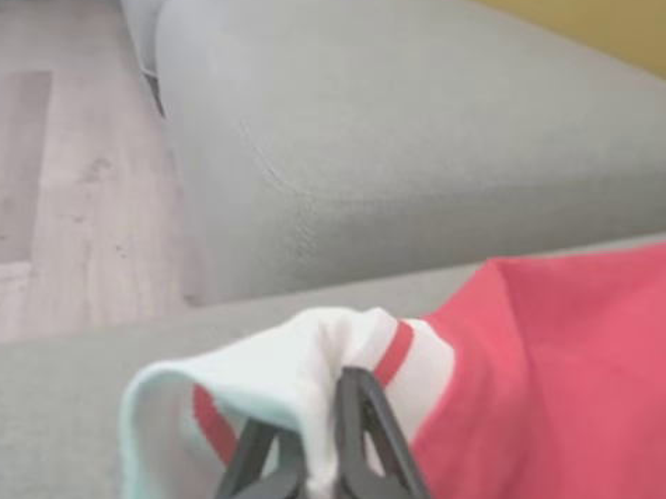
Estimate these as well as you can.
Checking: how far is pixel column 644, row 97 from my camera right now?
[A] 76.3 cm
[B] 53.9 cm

[A] 76.3 cm

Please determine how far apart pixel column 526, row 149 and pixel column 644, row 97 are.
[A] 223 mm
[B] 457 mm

[A] 223 mm

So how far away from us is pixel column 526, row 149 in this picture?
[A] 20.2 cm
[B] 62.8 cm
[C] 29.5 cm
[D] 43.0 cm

[B] 62.8 cm

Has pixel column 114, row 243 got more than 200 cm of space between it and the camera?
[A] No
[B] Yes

[A] No

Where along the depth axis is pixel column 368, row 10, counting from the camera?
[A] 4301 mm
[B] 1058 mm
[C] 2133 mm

[B] 1058 mm

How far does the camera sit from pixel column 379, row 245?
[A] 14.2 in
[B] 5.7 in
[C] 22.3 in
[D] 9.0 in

[C] 22.3 in

